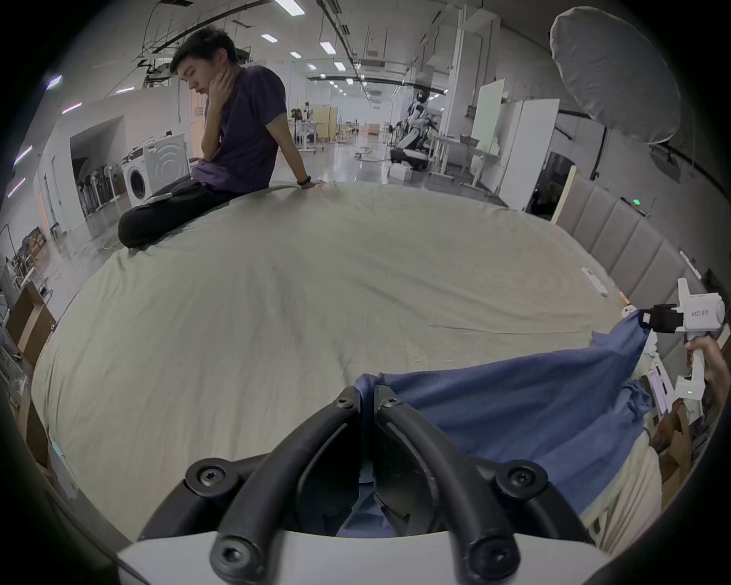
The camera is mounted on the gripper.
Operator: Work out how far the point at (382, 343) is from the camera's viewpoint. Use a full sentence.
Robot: From the lens, the point at (382, 343) is about 11.8 inches away.
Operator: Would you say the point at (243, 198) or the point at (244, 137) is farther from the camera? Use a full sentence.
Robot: Of the two, the point at (243, 198) and the point at (244, 137), the farther is the point at (243, 198).
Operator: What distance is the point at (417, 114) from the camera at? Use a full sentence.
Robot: The distance between the camera and the point at (417, 114) comes out to 117.0 inches.
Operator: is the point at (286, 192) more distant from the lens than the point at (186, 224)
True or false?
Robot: True
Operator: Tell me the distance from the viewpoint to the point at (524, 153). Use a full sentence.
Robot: The camera sees the point at (524, 153) at a depth of 83.8 inches.
